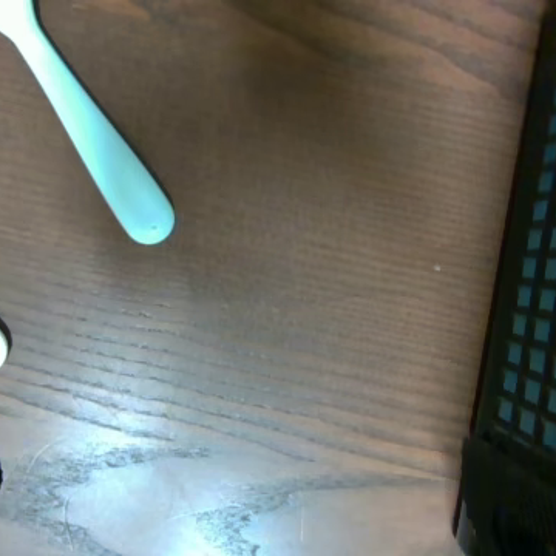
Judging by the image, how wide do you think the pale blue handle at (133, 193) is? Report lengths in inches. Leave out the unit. 0.7
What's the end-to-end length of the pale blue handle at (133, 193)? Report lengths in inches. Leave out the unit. 4.0
